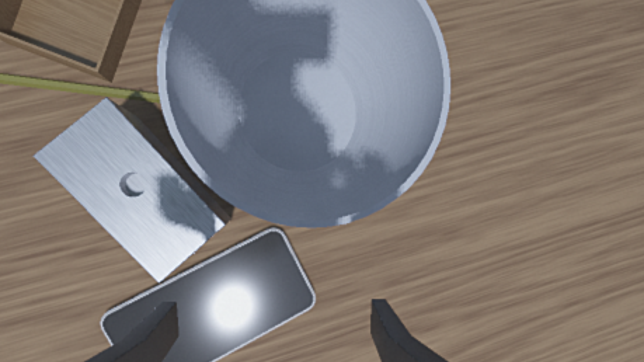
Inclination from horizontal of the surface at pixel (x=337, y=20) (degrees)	58 degrees
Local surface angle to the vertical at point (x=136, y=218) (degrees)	90 degrees
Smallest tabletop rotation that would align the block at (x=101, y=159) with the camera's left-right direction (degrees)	48 degrees
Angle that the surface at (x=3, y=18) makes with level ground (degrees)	90 degrees
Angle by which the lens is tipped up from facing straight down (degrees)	11 degrees
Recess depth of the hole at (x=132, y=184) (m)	0.01 metres
